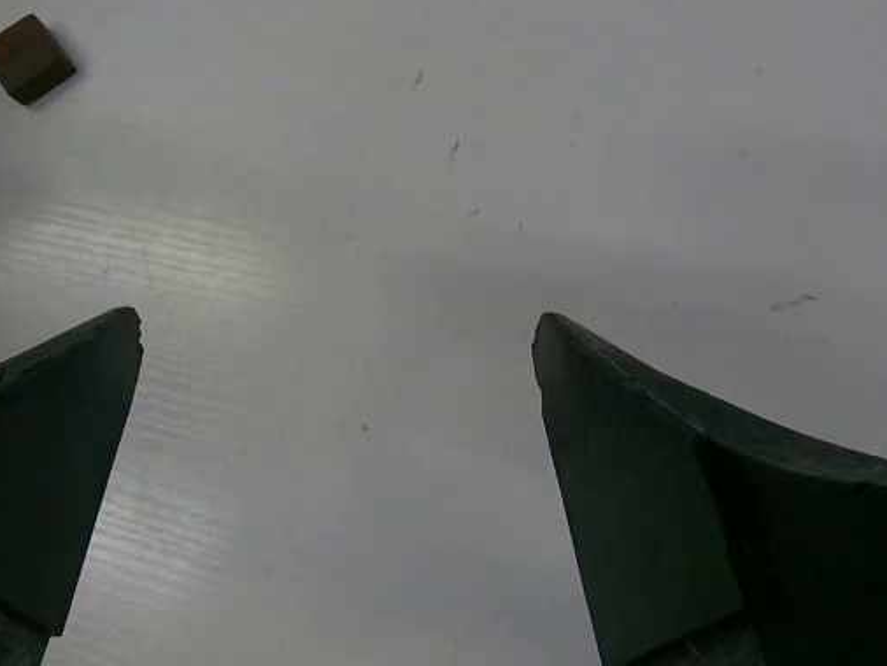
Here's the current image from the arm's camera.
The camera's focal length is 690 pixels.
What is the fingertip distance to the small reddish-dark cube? around 22.9 centimetres
